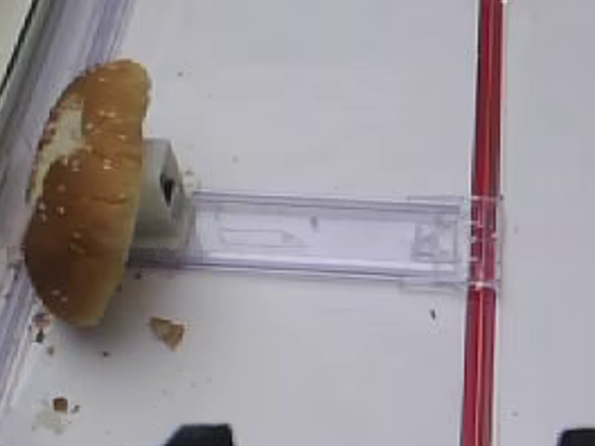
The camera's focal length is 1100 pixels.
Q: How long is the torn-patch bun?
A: 8.3 cm
